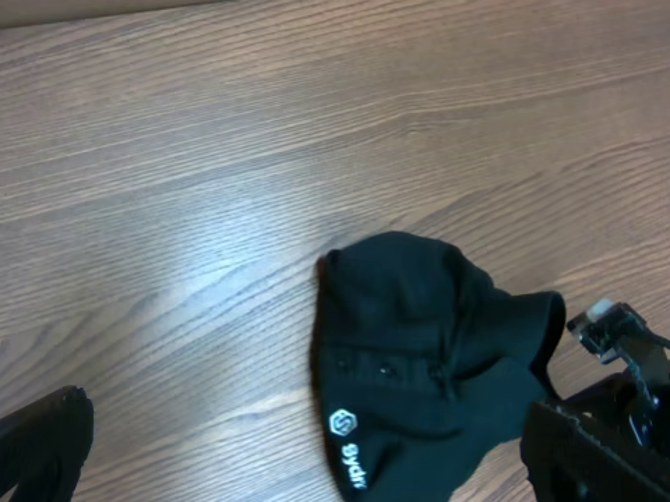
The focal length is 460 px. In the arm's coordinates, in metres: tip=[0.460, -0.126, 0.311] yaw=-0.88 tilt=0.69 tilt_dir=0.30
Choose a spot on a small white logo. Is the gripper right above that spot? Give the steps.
Small white logo: at (344, 420)
Spot straight below the gripper: (198, 348)
Offset right in the image ≈ 0.126 m
Offset up in the image ≈ -0.061 m
Image right, in the arm's axes = (cos(yaw), sin(yaw)) = (cos(-0.88), sin(-0.88)) = (0.637, -0.771)
Image up, in the arm's axes = (-sin(yaw), cos(yaw)) = (0.771, 0.637)
Move = offset right * image right + offset up * image up = 0.126 * (0.637, -0.771) + (-0.061) * (0.771, 0.637) = (0.033, -0.136) m
Goal = tip + move = (0.460, -0.126) + (0.033, -0.136) = (0.493, -0.262) m
Length of the move = sqrt(0.033^2 + (-0.136)^2) = 0.140 m
Lined up (within 0.02 m)? 0.140 >= 0.02, so no
